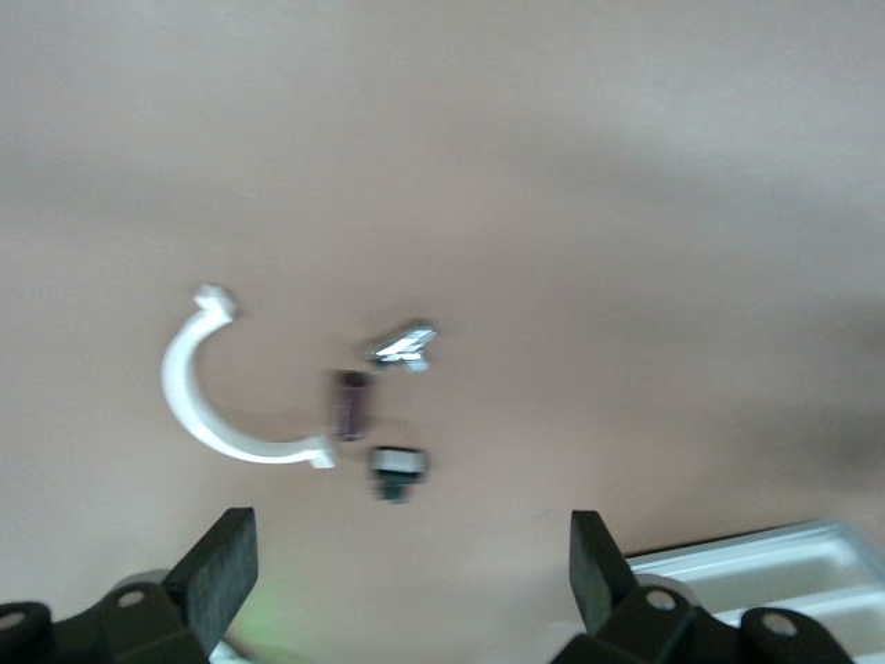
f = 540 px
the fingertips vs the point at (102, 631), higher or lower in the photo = higher
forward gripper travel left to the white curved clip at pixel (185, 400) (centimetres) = 31.4
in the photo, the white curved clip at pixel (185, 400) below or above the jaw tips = above
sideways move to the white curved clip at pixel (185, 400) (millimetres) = 225 left
